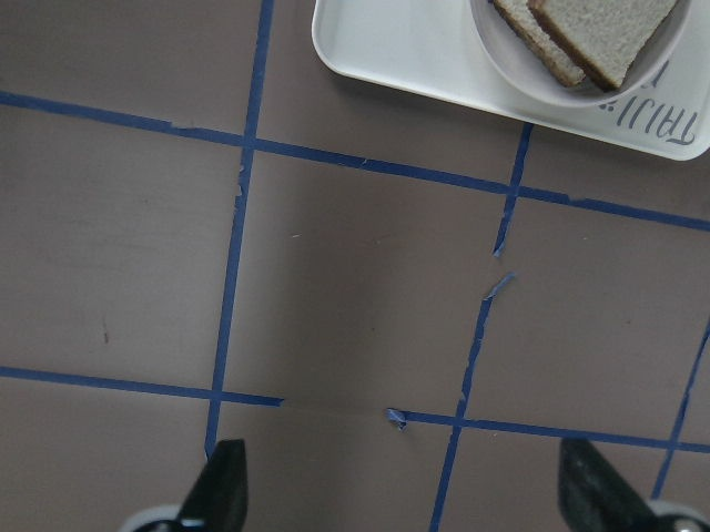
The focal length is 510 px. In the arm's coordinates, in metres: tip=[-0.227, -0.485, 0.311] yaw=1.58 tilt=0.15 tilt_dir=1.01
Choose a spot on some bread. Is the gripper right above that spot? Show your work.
Bread: pixel (602, 33)
Where the gripper would land: (330, 266)
Gap right in the image ≈ 0.221 m
Gap up in the image ≈ 0.188 m
Image right, in the arm's axes = (cos(yaw), sin(yaw)) = (cos(1.58), sin(1.58)) = (-0.009, 1.000)
Image up, in the arm's axes = (-sin(yaw), cos(yaw)) = (-1.000, -0.009)
Move = gap right × image right + gap up × image up = 0.221 × (-0.009, 1.000) + 0.188 × (-1.000, -0.009) = (-0.190, 0.219) m
Target = tip + move = (-0.227, -0.485) + (-0.190, 0.219) = (-0.417, -0.266) m
Distance to move = √((-0.190)² + 0.219²) = 0.290 m
Lined up (within 0.02 m)? 0.290 ≥ 0.02, so no
